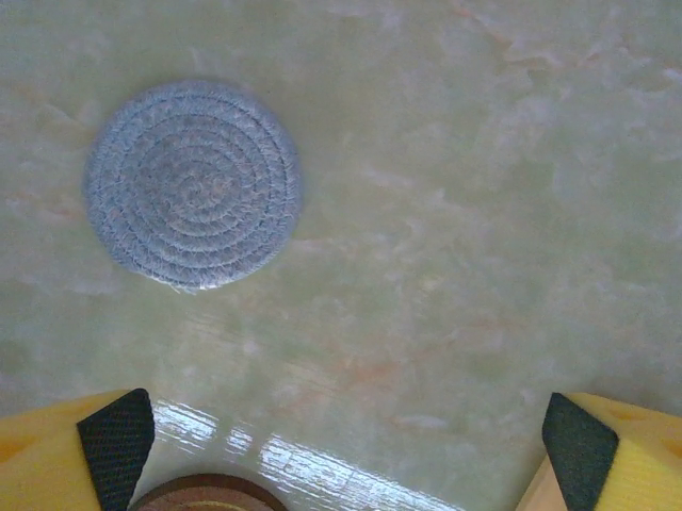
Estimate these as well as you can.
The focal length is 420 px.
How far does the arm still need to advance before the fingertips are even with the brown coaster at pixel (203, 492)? 6.1 cm or so.
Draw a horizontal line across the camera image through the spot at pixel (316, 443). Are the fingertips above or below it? In the camera image, the fingertips are above the spot at pixel (316, 443).
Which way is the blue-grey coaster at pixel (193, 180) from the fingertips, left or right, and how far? 8.1 cm to the left, roughly.
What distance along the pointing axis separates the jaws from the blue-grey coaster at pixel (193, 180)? Close to 13.9 cm.
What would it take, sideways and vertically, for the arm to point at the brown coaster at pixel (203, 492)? 7.6 cm to the left and 14.6 cm down to line up with the brown coaster at pixel (203, 492).
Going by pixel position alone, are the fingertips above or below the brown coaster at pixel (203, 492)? In the 2D image, the fingertips are above the brown coaster at pixel (203, 492).
